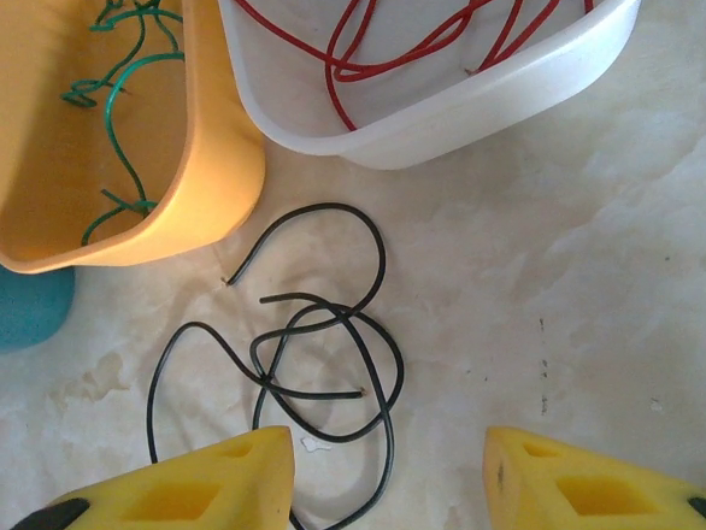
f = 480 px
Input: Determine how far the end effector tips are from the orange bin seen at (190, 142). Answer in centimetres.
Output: 15.9
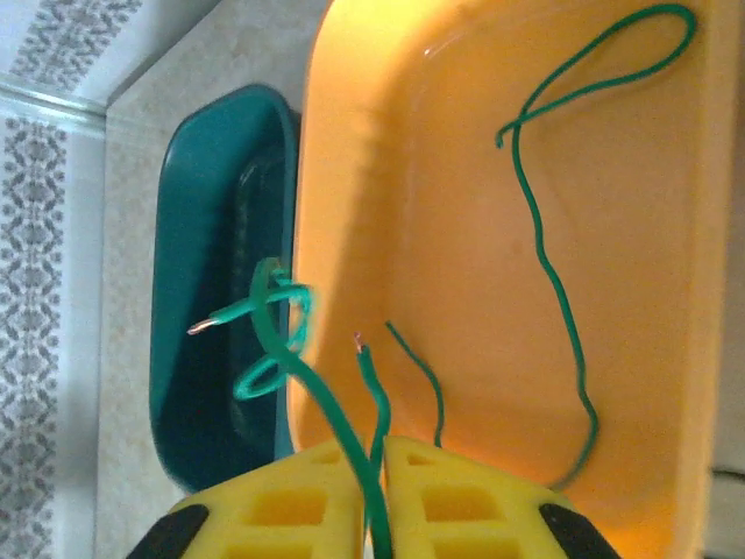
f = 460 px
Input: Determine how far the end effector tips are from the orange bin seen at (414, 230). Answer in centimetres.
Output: 16.9
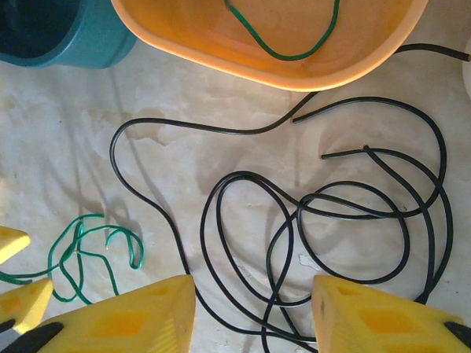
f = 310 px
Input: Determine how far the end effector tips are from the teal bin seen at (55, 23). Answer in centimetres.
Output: 28.0
